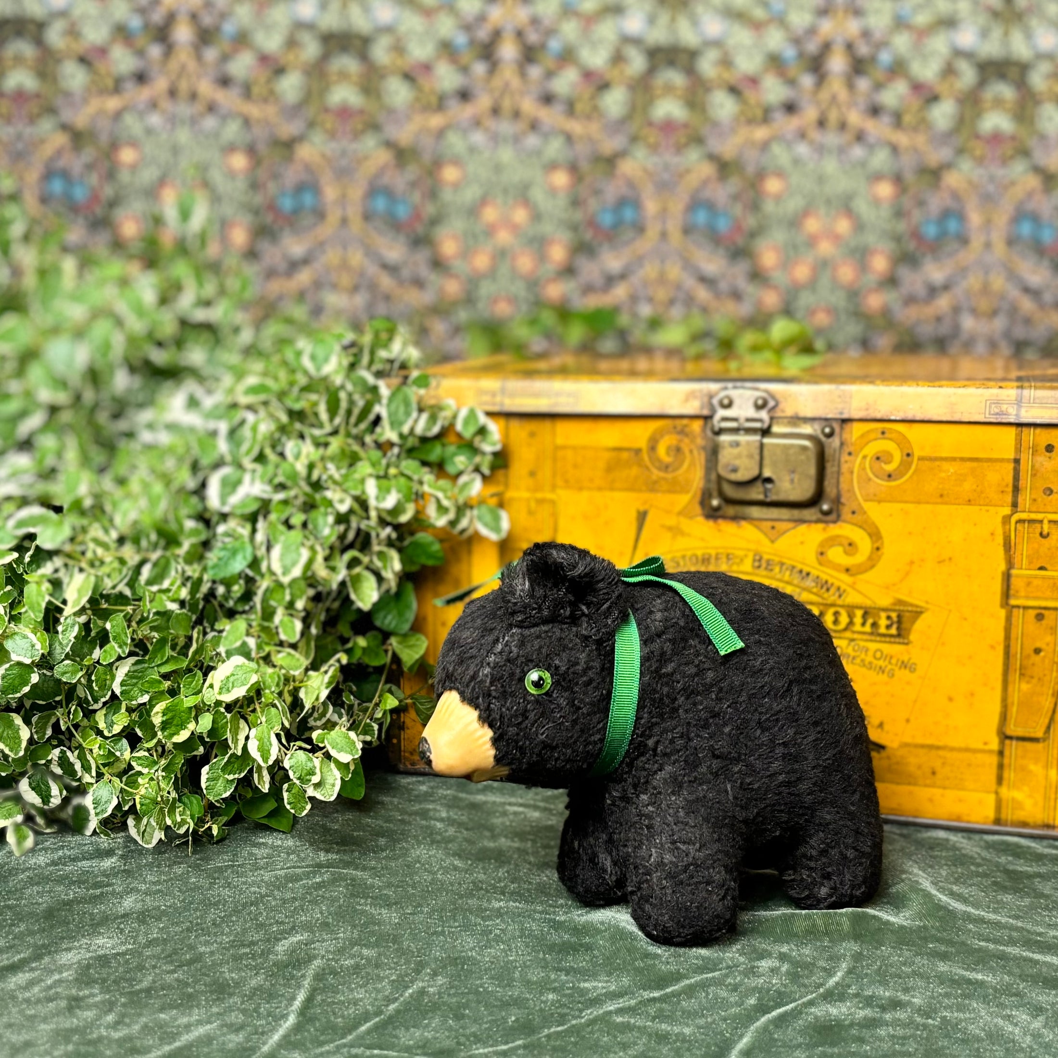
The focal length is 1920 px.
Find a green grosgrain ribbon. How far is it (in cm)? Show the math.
Pixel: (633, 652)
Opposite edges: (593, 768), (711, 603)
Size in the image = sqrt((711 - 593)**2 + (768 - 603)**2) = 203 px
Physical size ~ 7.9 cm
Distance = focal length * physical size / size in the image = 1920 * 7.9 / 203 = 74.7 cm
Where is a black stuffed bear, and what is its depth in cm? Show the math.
Pixel: (684, 747)
Opposite edges: (455, 623), (880, 858)
Size in the image = sqrt((880 - 455)**2 + (858 - 623)**2) = 486 px
Physical size ~ 19.0 cm
Distance = focal length * physical size / size in the image = 1920 * 19.0 / 486 = 75.1 cm
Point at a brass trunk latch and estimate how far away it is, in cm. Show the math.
Pixel: (769, 460)
Opposite edges: (712, 420), (837, 508)
Size in the image = sqrt((837 - 712)**2 + (508 - 420)**2) = 153 px
Physical size ~ 7.0 cm
Distance = focal length * physical size / size in the image = 1920 * 7.0 / 153 = 87.8 cm
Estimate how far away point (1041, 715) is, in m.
0.854
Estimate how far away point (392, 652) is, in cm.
91.2
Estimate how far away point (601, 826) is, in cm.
77.4
